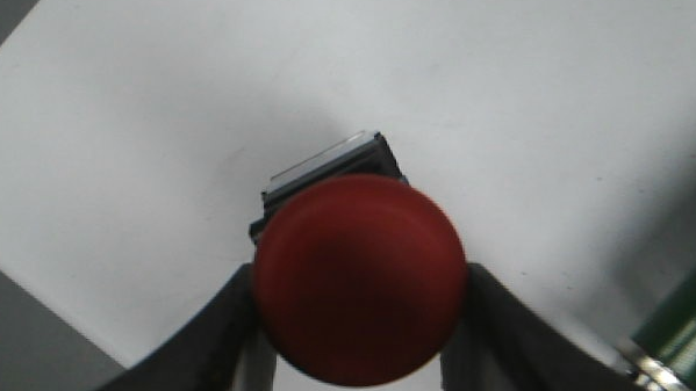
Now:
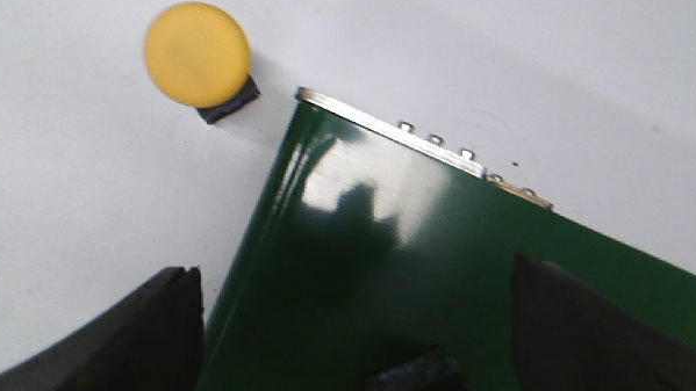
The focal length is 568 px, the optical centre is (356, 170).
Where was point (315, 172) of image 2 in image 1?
out of view
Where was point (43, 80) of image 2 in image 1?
out of view
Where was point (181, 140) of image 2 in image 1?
[673, 5]
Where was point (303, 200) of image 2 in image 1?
out of view
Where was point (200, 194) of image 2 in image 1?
[671, 76]
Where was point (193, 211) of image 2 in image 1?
[656, 94]
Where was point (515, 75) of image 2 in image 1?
out of view
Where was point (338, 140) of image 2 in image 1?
out of view
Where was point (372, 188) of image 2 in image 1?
out of view
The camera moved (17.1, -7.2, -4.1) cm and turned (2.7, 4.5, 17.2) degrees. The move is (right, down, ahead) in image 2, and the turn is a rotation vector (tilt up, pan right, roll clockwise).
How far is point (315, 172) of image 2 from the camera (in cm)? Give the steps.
Match in image 1: out of view, so can't triangulate
Depth by eye ≈ 22.3 cm
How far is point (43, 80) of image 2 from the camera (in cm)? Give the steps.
Match in image 1: out of view, so can't triangulate
Depth by eye ≈ 27.3 cm
